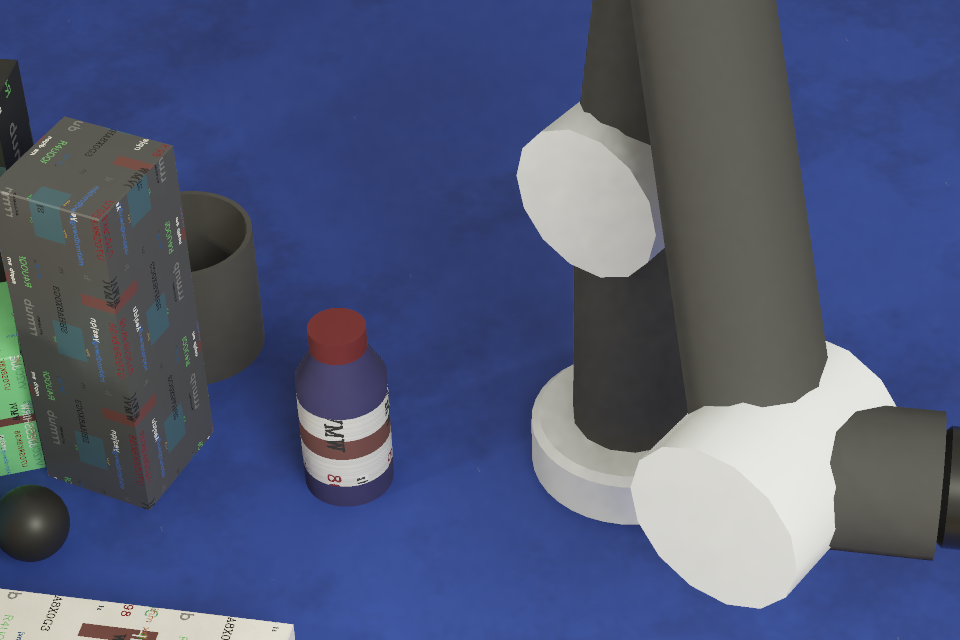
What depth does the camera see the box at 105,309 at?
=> It's 106.0 cm away.
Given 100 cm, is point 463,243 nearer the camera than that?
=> no
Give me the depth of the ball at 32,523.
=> About 109.6 cm.
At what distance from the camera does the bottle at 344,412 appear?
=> The camera is 110.3 cm from the bottle at 344,412.
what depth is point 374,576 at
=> Around 110.7 cm.
